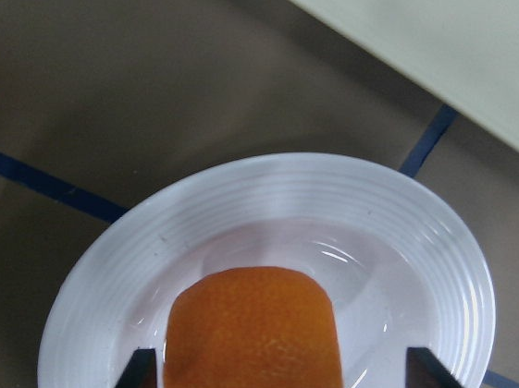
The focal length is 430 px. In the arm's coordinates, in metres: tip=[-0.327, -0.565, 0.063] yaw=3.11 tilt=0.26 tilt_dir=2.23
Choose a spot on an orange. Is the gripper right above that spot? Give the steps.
Orange: at (253, 353)
Going straight down, the gripper lands at: (277, 361)
Gap right in the picture ≈ -0.009 m
Gap up in the picture ≈ 0.007 m
Picture right, in the arm's axes = (cos(yaw), sin(yaw)) = (cos(3.11), sin(3.11)) = (-1.000, 0.032)
Picture up, in the arm's axes = (-sin(yaw), cos(yaw)) = (-0.032, -1.000)
Move = gap right * picture right + gap up * picture up = -0.009 * (-1.000, 0.032) + 0.007 * (-0.032, -1.000) = (0.009, -0.007) m
Goal = tip + move = (-0.327, -0.565) + (0.009, -0.007) = (-0.318, -0.572) m
Distance to move = sqrt(0.009^2 + (-0.007)^2) = 0.011 m
Lined up (within 0.02 m)? 0.011 < 0.02, so yes
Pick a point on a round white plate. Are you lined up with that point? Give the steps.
Round white plate: at (396, 260)
Going straight down, the gripper lands at: (277, 361)
Gap right in the picture ≈ 0.070 m
Gap up in the picture ≈ 0.013 m
Picture right, in the arm's axes = (cos(yaw), sin(yaw)) = (cos(3.11), sin(3.11)) = (-1.000, 0.032)
Picture up, in the arm's axes = (-sin(yaw), cos(yaw)) = (-0.032, -1.000)
Move = gap right * picture right + gap up * picture up = 0.070 * (-1.000, 0.032) + 0.013 * (-0.032, -1.000) = (-0.070, -0.011) m
Goal = tip + move = (-0.327, -0.565) + (-0.070, -0.011) = (-0.397, -0.576) m
Distance to move = sqrt((-0.070)^2 + (-0.011)^2) = 0.071 m
Lined up (within 0.02 m)? 0.071 >= 0.02, so no
